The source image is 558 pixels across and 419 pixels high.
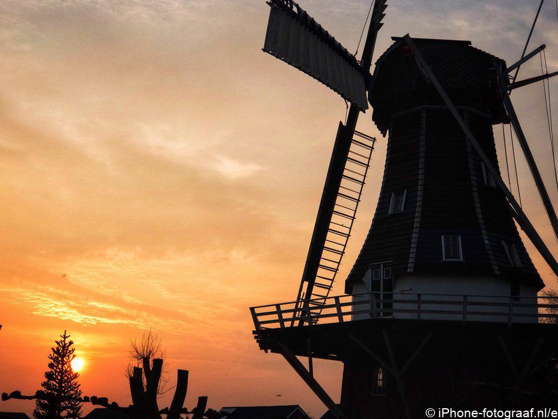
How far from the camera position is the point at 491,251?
74.1 ft

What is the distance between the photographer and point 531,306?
60.6 feet

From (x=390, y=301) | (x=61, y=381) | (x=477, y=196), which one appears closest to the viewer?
(x=390, y=301)

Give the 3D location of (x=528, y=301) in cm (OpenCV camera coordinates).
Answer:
(854, 315, 2331)

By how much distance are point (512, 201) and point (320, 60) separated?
843 cm

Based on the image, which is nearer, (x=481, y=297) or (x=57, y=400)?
(x=57, y=400)

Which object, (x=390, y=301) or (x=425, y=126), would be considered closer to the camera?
(x=390, y=301)

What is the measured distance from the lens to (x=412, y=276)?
22680mm

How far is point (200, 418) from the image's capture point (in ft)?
44.7

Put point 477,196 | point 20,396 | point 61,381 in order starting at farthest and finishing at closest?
point 61,381
point 477,196
point 20,396

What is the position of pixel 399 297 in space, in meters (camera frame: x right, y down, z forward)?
(3.98, 2.92, 22.61)

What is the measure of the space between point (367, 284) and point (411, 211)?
2967 mm

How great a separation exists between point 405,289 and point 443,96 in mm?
6787

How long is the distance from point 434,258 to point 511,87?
7.77m

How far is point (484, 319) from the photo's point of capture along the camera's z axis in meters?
22.0

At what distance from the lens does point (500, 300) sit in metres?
22.3

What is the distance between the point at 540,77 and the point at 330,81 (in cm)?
814

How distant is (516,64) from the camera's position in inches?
1013

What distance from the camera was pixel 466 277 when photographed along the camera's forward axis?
73.3 feet

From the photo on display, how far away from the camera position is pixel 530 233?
895 inches

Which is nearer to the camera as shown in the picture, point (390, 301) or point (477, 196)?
point (390, 301)

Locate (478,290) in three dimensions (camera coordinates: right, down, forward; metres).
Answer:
(6.49, 2.63, 22.19)

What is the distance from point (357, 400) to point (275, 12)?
45.3 feet
